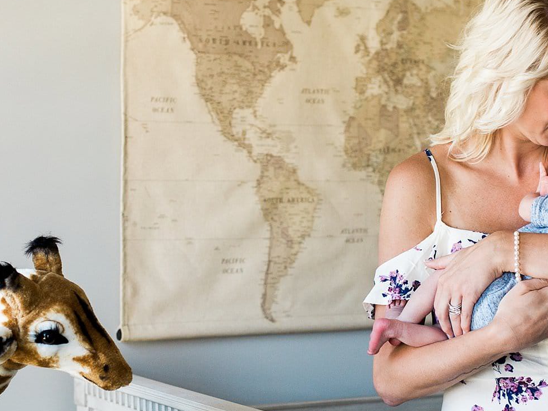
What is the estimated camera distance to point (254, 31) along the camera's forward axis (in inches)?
83.9

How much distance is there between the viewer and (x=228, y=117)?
83.0 inches

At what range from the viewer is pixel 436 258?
1369 millimetres

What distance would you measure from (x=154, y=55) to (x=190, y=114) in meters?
0.14

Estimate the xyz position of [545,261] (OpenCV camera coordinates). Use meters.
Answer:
(0.36, 0.08, 1.27)

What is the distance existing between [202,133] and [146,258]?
11.6 inches

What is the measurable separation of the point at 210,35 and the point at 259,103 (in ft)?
0.59

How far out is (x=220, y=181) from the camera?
83.1 inches

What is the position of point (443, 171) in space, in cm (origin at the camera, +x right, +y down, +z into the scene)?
(25, -5, 142)

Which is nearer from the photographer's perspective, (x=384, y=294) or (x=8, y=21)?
(x=384, y=294)

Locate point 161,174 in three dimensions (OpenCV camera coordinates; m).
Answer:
(-0.24, -0.07, 2.07)

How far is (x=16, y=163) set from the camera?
199cm

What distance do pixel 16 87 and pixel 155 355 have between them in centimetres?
64

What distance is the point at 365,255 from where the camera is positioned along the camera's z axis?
88.8 inches

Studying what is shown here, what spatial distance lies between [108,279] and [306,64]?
65 centimetres

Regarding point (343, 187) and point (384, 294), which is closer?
point (384, 294)

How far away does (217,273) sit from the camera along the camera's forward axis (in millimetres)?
2121

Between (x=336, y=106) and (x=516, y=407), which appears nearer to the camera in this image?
(x=516, y=407)

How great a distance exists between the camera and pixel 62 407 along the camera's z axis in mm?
2028

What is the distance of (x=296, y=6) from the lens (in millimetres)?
2164

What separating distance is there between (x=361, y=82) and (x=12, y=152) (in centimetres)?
80
